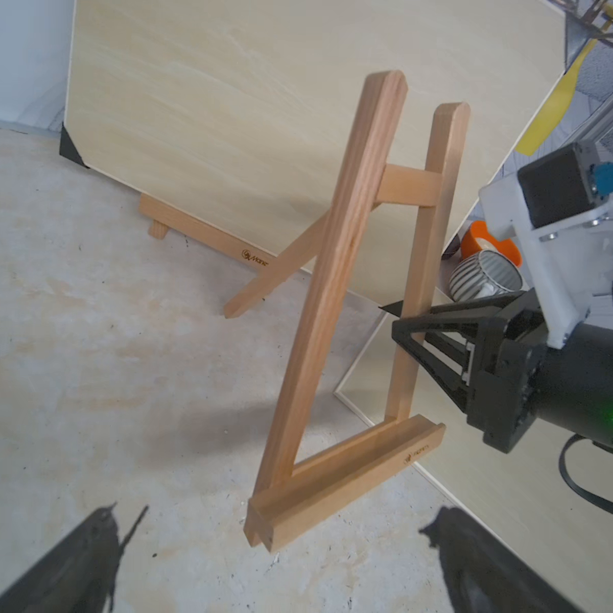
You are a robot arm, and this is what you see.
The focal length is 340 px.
left or right from the jaws to the small wooden easel = Right.
gripper centering move for the board at [214, 92] = Left: 2.1 inches and up: 5.0 inches.
jaw tips to the board at [214, 92] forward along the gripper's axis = 13.2 inches.
